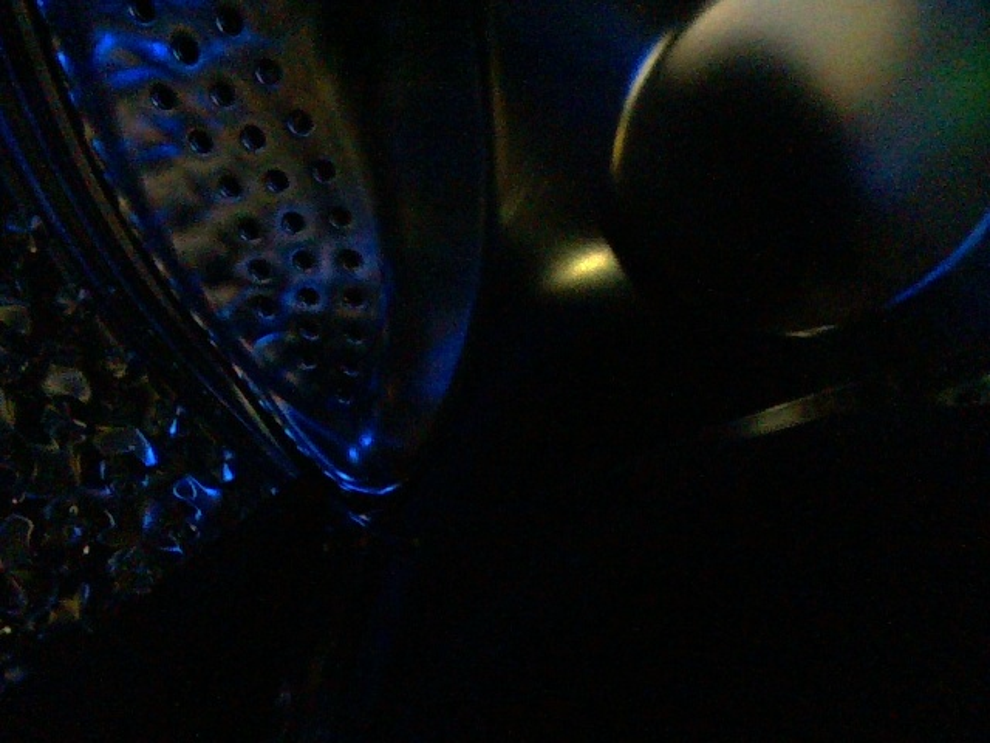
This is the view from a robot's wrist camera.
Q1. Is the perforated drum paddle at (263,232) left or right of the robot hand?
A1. left

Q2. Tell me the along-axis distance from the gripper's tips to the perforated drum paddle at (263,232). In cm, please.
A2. 15.8

